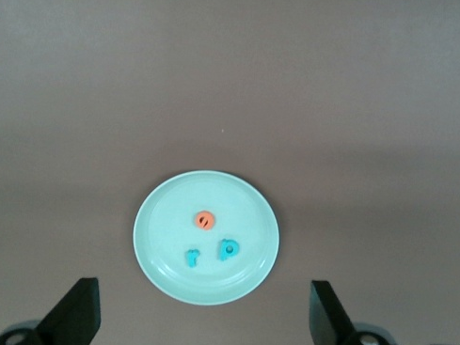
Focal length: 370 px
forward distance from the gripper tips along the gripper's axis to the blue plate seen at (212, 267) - 35 cm
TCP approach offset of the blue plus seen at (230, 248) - 34 cm
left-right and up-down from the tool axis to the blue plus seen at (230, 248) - right: 1 cm / down: 11 cm
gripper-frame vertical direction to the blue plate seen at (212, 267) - down
